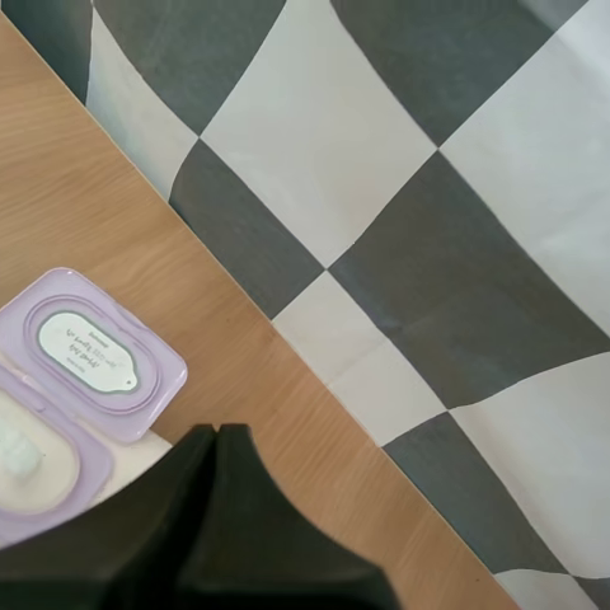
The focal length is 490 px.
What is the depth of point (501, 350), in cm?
33.7
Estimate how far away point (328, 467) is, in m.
0.421
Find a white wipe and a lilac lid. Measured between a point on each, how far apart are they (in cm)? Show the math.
White wipe: pixel (3, 444), depth ~ 25.0 cm
Lilac lid: pixel (104, 367), depth ~ 29.8 cm
Difference in the image plane ~ 4.9 cm
Depth difference = 29.8 - 25.0 = 4.8 cm
Distance = sqrt(difference in the image plane**2 + depth difference**2) = sqrt(4.9**2 + 4.8**2) = 6.9 cm
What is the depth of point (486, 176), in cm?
28.1
